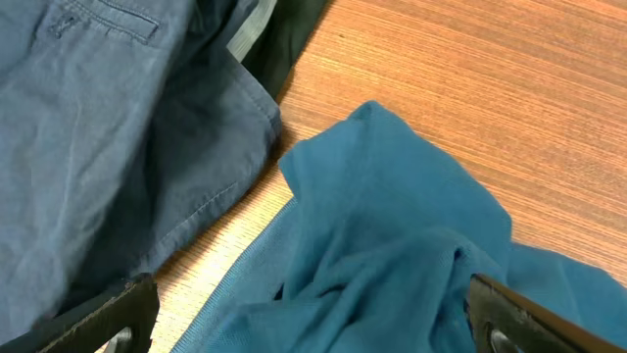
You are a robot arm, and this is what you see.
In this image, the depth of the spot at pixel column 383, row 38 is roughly 287 millimeters.
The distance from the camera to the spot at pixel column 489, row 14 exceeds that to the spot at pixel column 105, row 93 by 133 millimeters.
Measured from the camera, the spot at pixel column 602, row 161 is 263 millimeters away.
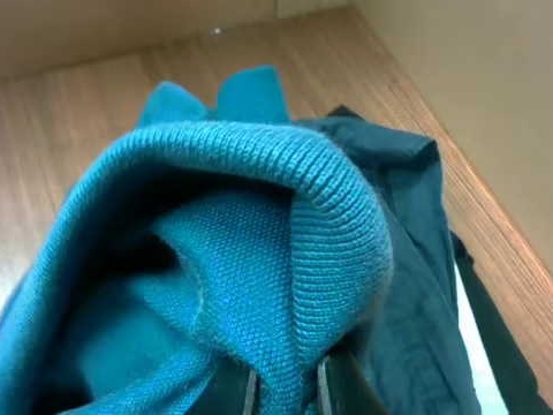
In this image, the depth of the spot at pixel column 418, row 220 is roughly 279 millimeters.
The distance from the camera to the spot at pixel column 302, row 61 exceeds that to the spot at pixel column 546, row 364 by 137 millimeters.
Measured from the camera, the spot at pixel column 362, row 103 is 416 millimeters away.
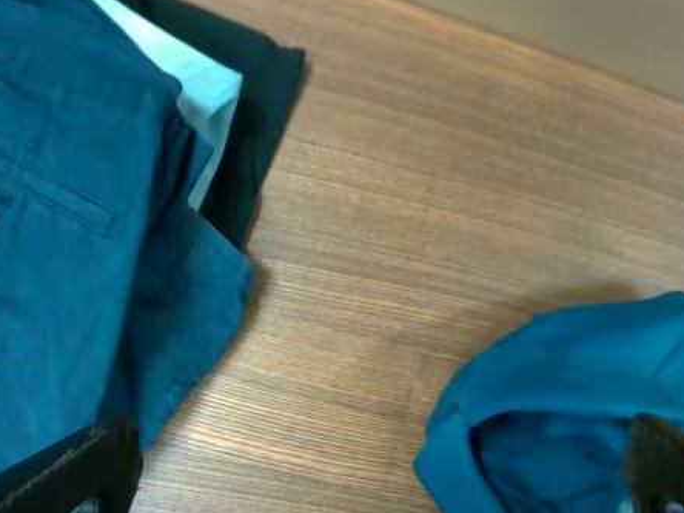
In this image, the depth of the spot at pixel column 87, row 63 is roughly 305 millimeters.
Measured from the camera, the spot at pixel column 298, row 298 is 366 millimeters away.
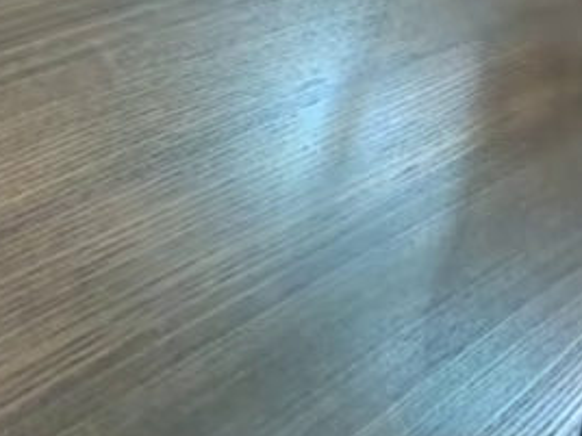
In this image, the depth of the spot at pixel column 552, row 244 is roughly 386 millimeters.
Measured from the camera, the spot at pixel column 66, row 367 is 236 millimeters away.
